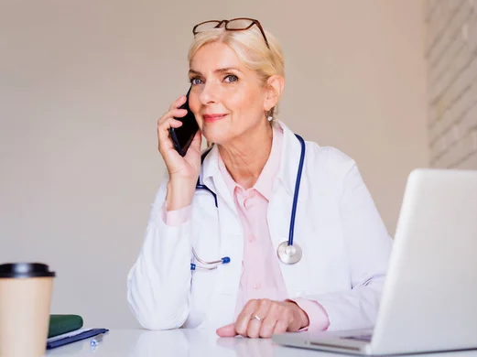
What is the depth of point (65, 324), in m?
1.144
